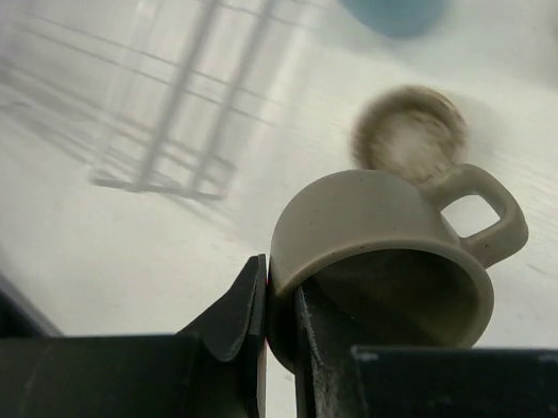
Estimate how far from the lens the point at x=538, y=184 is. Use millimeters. It's 264 mm away.
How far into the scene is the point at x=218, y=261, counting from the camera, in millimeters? Estimated at 370 mm.
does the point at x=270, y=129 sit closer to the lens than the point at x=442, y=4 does no
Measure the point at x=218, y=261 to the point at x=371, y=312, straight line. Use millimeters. About 230 mm, straight-line.
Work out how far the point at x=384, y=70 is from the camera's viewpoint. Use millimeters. 314 mm from the camera.
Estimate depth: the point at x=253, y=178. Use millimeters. Its depth is about 360 mm.
